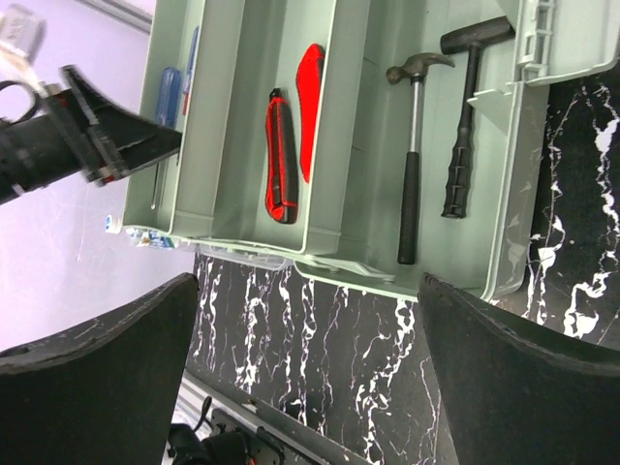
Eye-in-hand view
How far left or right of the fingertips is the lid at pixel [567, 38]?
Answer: Right: 6.9 inches
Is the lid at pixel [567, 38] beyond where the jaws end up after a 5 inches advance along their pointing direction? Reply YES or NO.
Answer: YES
